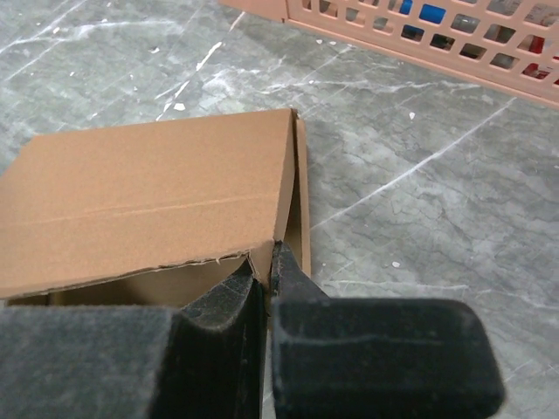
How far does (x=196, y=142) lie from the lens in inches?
7.79

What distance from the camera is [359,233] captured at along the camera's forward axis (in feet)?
0.78

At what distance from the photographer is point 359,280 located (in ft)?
0.76

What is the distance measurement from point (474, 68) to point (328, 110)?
0.10m

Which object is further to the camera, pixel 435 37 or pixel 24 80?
pixel 24 80

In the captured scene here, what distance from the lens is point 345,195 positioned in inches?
9.56

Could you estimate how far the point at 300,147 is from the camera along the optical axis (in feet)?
0.72

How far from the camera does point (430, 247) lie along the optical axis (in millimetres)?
230

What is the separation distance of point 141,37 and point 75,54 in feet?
0.20

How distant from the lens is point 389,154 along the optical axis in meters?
0.24

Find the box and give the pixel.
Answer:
[148,201]

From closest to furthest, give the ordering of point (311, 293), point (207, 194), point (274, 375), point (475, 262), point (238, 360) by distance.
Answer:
point (274, 375) < point (238, 360) < point (311, 293) < point (207, 194) < point (475, 262)

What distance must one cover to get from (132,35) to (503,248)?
1.090ft

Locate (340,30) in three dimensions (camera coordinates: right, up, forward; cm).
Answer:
(4.1, 13.4, 25.8)

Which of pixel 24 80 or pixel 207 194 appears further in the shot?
pixel 24 80

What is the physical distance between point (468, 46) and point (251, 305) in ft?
0.80

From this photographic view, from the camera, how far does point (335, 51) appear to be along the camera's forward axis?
0.871 feet

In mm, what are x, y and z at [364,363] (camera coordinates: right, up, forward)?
(7, -14, 30)
